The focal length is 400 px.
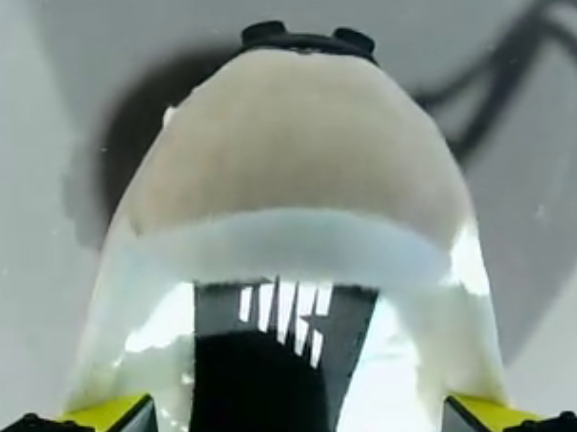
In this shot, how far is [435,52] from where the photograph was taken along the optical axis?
0.499 ft

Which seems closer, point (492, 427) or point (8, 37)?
point (492, 427)

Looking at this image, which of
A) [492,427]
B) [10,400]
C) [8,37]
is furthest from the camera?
[10,400]

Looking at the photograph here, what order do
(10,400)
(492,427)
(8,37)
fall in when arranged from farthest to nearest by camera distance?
(10,400) → (8,37) → (492,427)

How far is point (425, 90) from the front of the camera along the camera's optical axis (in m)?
0.16

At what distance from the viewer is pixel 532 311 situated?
18.2 centimetres

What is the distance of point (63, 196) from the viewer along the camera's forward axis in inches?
6.03

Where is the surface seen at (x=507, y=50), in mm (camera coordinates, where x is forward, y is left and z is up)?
(153, -97, 78)

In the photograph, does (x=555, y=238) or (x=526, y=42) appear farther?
(x=555, y=238)

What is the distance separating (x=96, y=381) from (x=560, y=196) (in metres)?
0.21

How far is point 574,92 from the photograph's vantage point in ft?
0.52

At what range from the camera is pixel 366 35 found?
14.9 centimetres

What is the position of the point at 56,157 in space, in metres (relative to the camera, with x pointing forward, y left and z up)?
(0.150, 0.097, 0.027)

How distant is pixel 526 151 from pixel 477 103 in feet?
0.11

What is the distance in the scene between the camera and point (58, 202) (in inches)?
6.04

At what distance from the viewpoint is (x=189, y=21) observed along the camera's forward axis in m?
0.14

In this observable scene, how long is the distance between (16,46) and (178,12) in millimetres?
76

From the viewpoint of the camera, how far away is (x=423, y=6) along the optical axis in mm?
148

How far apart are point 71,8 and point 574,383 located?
34.4cm

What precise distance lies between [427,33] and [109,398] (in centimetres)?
17.3

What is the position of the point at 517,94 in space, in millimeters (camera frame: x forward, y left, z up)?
(158, -103, 58)

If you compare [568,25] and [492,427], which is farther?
[568,25]

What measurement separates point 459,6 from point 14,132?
199mm
